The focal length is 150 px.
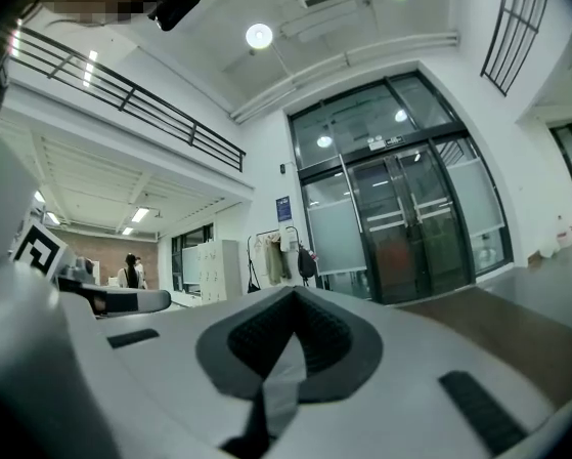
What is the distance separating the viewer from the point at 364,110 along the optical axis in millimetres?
2434

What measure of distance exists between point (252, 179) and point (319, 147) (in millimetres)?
1631

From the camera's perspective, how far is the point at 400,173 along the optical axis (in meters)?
2.076

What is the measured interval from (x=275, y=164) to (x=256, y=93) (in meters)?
2.424

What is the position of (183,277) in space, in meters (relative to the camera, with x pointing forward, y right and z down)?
(5.114, -3.759, 1.814)

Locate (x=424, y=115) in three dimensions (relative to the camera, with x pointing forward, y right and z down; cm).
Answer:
(182.3, 264.5, -212.0)

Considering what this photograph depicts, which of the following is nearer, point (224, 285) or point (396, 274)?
point (396, 274)

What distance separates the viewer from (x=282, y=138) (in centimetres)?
297.6

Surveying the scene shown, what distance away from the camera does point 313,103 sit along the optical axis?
3004 mm

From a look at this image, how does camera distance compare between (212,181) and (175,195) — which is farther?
(175,195)

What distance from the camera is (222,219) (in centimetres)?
366.1

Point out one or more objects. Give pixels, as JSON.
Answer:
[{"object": "hem", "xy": [279, 389]}]

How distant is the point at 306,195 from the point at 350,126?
5.633 feet

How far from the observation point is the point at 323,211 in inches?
109.13

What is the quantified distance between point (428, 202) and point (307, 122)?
9.940ft

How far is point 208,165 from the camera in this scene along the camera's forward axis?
7.357 feet

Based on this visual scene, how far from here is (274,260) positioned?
232.2 centimetres
